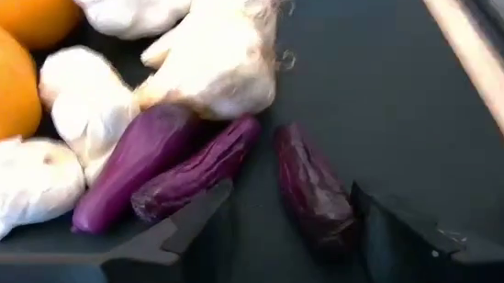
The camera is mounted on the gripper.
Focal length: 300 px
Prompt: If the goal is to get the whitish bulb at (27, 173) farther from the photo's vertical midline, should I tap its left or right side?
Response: right

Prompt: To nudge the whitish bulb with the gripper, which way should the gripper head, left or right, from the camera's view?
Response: left

